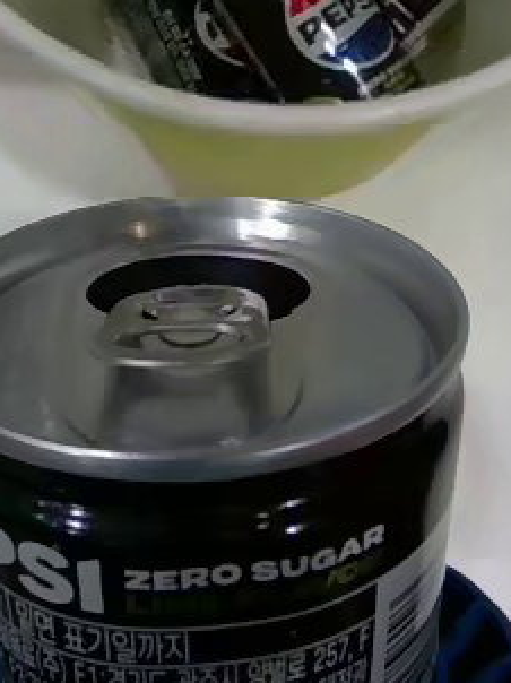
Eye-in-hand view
- What's the distance from my viewpoint to the point at <3, 78>, in cm?
= 41.5
- Quick one: depth of the point at <59, 114>, in cm?
= 41.4
- Tell me the distance from the camera to the point at <326, 91>. In cm, please.
= 33.3
- What is the depth value of the point at <358, 120>, in cm?
= 17.9
- So which is further, the point at <26, 87> or the point at <182, 55>?
= point at <26, 87>
- what depth is the point at <130, 68> at
In cm, please.
= 39.5
